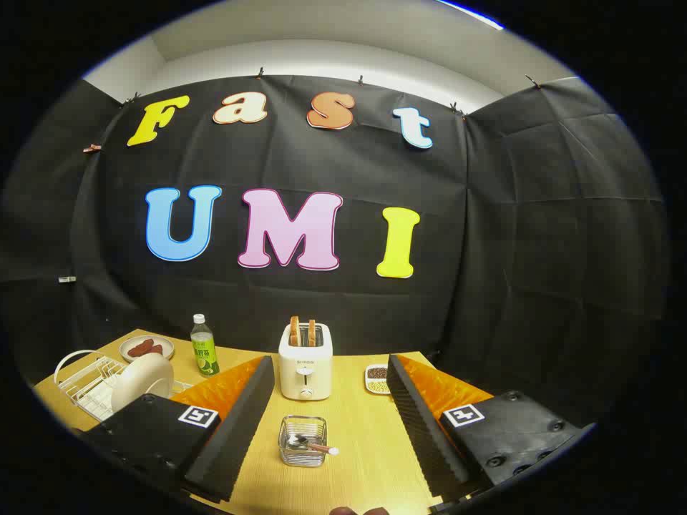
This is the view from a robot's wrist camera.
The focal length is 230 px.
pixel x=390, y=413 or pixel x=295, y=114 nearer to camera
Pixel x=390, y=413
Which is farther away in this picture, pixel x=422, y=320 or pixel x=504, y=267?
Pixel x=422, y=320
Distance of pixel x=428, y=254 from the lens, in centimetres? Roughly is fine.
91 cm
